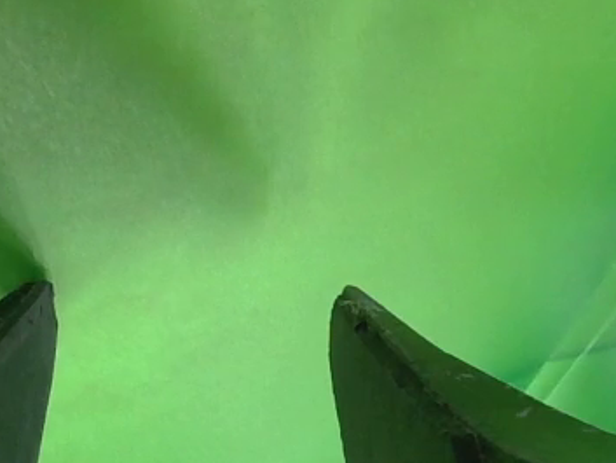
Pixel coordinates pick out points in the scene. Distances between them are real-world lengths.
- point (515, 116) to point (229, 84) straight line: 78 mm
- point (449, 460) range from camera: 82 mm
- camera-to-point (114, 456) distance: 194 mm
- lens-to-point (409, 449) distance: 97 mm
